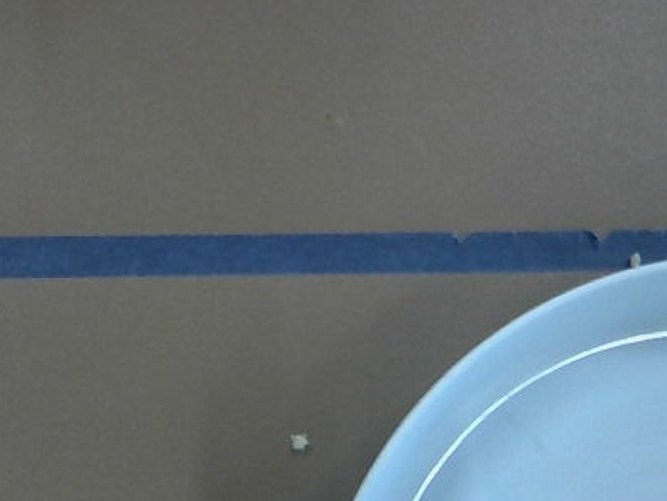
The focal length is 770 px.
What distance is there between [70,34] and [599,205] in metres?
0.133

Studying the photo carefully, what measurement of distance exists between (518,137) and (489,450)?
0.074 meters

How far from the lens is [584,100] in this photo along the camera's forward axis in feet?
0.637

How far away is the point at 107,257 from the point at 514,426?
0.321ft

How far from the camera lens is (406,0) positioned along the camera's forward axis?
196 millimetres

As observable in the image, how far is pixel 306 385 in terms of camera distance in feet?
0.562

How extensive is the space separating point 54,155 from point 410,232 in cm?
8.5

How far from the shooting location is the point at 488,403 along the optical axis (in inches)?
6.59

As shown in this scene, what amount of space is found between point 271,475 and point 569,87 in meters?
0.116

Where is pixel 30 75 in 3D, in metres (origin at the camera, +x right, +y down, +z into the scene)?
(-0.073, -0.042, 0.183)

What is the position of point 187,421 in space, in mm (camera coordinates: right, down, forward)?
(-32, 38, 167)

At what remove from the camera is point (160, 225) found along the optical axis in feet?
0.581

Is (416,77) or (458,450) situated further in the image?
(416,77)

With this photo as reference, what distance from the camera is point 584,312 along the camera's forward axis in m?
0.167

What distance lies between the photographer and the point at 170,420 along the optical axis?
16.7cm

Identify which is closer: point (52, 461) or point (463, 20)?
point (52, 461)

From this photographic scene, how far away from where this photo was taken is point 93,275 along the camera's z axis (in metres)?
0.173

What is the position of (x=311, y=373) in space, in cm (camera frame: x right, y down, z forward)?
(-0.5, 2.7, 17.2)

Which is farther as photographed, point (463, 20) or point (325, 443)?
point (463, 20)

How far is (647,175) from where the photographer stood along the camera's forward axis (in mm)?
191

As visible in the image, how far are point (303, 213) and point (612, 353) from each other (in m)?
0.075
